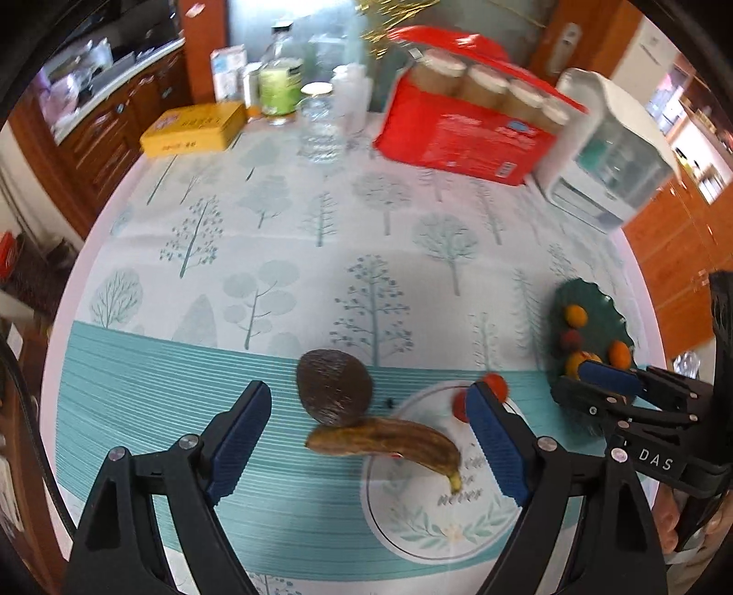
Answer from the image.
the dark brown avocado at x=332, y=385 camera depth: 20.3 centimeters.
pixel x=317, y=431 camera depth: 21.9 centimeters.
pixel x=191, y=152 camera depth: 35.7 centimeters.
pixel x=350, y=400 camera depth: 20.7 centimeters.
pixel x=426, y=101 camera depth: 28.3 centimeters.
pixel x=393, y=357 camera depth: 27.8 centimeters.
